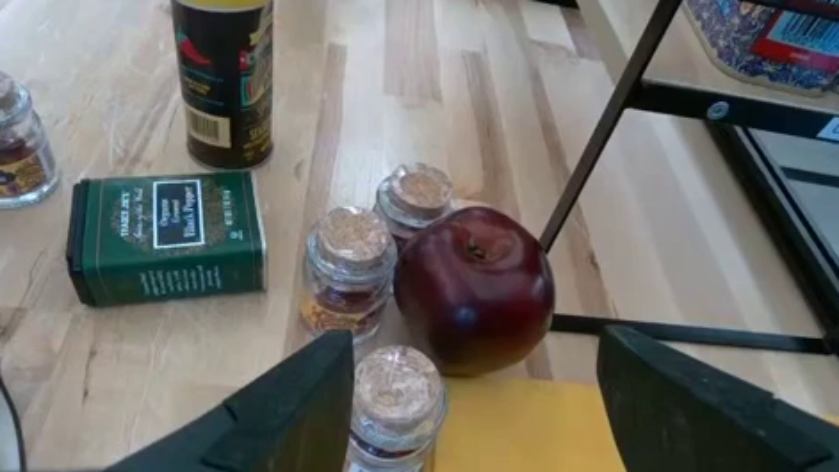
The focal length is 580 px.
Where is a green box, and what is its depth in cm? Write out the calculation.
Location: (164, 230)
Opposite edges: (159, 177), (170, 297)
Span in pixels = sqrt((170 - 159)^2 + (297 - 177)^2) = 121 px
Actual span ≈ 5.8 cm
Distance = focal length * actual span / span in pixels = 580 * 5.8 / 121 = 27.8 cm
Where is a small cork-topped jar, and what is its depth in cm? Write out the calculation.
Location: (350, 248)
Opposite edges: (304, 266), (390, 280)
Span in pixels = sqrt((390 - 304)^2 + (280 - 266)^2) = 87 px
Actual span ≈ 3.7 cm
Distance = focal length * actual span / span in pixels = 580 * 3.7 / 87 = 24.7 cm
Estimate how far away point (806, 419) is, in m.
0.07
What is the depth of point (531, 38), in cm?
51.5
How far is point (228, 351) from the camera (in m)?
0.26
